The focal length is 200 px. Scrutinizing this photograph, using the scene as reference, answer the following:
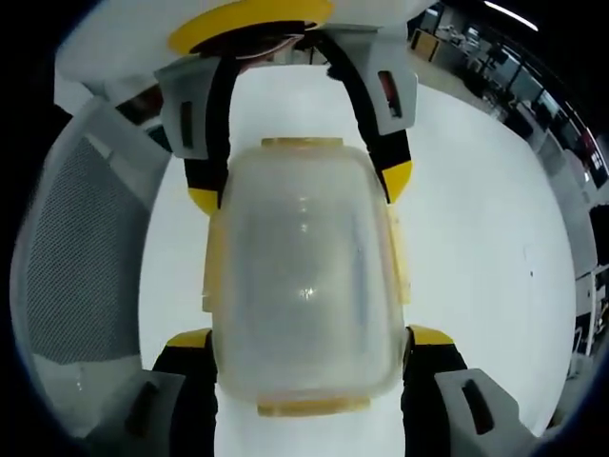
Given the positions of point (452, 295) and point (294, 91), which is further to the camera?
point (294, 91)

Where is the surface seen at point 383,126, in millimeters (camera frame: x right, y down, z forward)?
(34, -49, 77)

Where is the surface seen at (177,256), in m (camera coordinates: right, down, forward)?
(-0.134, 0.023, 0.178)

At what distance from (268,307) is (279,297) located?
1.0 cm

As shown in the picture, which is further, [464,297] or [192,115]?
[464,297]

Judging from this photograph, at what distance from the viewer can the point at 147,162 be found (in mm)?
201

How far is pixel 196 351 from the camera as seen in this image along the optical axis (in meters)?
0.070

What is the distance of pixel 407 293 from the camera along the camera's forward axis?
0.176 meters

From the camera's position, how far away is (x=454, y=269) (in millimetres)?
187

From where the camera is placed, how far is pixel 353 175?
0.156 metres

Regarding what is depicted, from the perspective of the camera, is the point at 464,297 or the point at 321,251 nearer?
the point at 321,251

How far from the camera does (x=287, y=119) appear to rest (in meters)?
0.255

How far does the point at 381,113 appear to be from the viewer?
0.236 feet

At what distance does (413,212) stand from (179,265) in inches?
10.28

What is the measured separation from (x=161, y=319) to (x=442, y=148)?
17.83 inches

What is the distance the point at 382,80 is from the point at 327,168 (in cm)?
9.9

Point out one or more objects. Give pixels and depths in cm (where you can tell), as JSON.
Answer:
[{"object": "chair", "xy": [76, 256]}, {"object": "container", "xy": [304, 276], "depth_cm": 14.1}]

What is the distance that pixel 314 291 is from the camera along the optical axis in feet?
0.453
